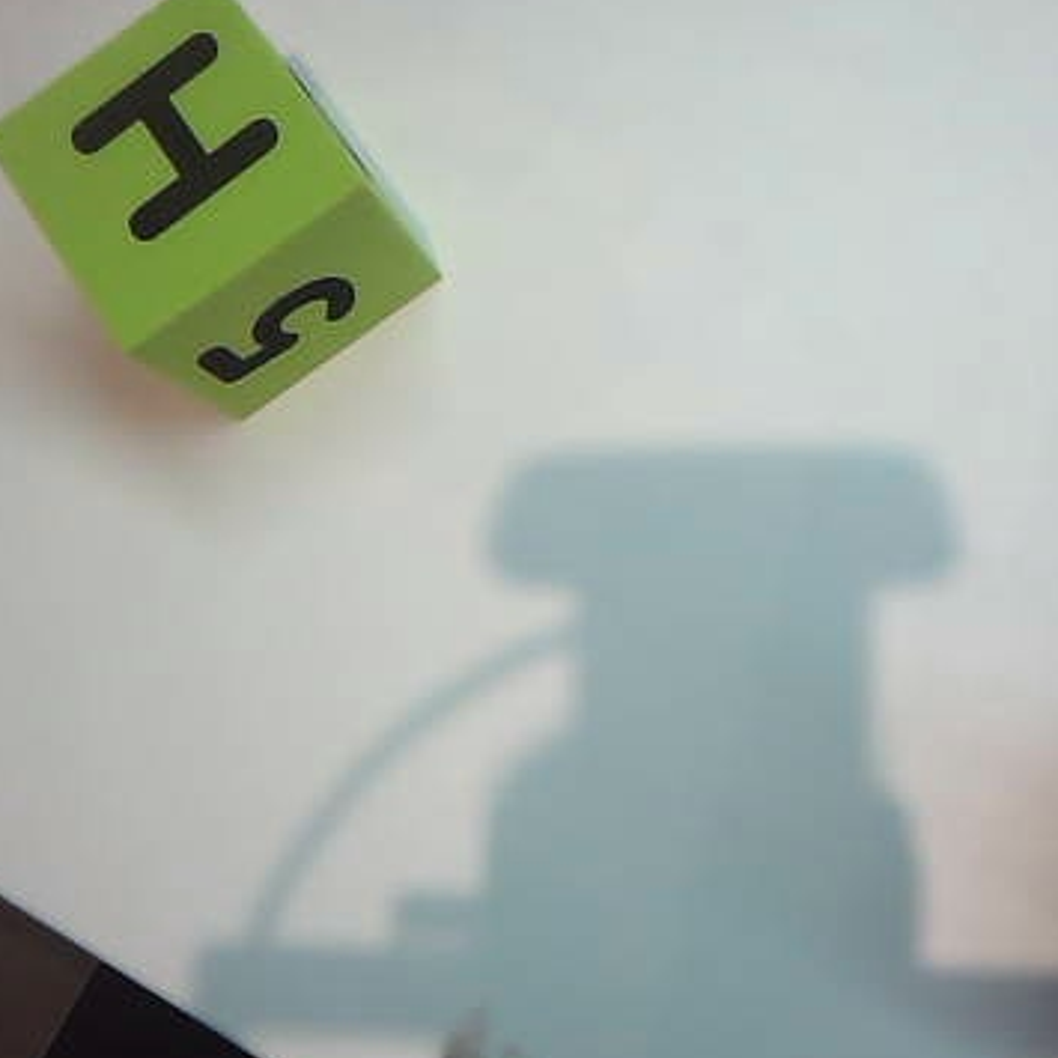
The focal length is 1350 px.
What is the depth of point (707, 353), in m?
0.268
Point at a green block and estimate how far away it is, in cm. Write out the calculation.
Position in the image: (198, 192)
Endpoints: (87, 295), (328, 119)
Apparent size = sqrt((328 - 87)**2 + (295 - 119)**2) = 298 px
Physical size ~ 5.1 cm
Depth = focal length * physical size / apparent size = 1350 * 5.1 / 298 = 23.1 cm
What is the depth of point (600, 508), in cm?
26.7
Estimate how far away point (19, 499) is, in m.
0.284
